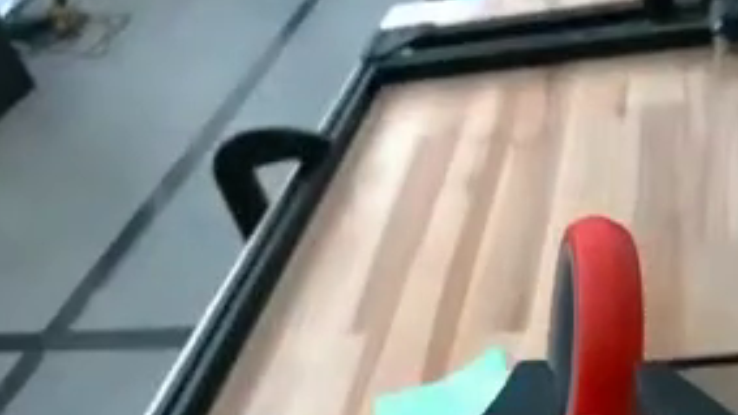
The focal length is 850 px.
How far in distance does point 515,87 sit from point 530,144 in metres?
0.101

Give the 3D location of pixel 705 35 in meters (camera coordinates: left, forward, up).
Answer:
(-0.284, 0.687, 0.147)

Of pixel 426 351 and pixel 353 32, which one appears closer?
pixel 426 351

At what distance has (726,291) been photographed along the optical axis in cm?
46.1

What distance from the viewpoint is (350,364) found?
518mm

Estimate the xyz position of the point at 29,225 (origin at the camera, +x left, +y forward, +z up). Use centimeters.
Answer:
(100.1, 278.1, -6.2)

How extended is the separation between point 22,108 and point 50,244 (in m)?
1.156

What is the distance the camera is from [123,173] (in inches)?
113.29

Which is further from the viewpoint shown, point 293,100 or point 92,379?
point 293,100

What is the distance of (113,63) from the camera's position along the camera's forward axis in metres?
3.709

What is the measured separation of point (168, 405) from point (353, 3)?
313.9 centimetres

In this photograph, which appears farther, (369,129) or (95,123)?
(95,123)

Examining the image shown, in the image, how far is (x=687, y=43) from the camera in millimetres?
699

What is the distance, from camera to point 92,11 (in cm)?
433.1

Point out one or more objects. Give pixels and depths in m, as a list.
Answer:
- red handle (598,322): 0.100 m

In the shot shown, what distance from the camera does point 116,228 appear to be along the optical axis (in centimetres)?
260.0

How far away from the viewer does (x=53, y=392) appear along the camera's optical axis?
6.737 feet

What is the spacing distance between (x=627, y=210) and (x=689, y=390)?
19.00 inches
